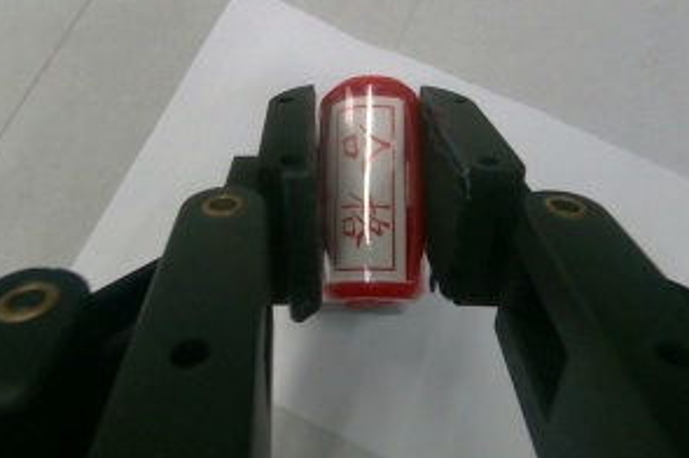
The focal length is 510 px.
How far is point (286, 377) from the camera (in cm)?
12.8
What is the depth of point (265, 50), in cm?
15.0
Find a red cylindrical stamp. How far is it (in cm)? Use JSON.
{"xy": [370, 190], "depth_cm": 10.3}
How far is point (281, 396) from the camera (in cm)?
12.7
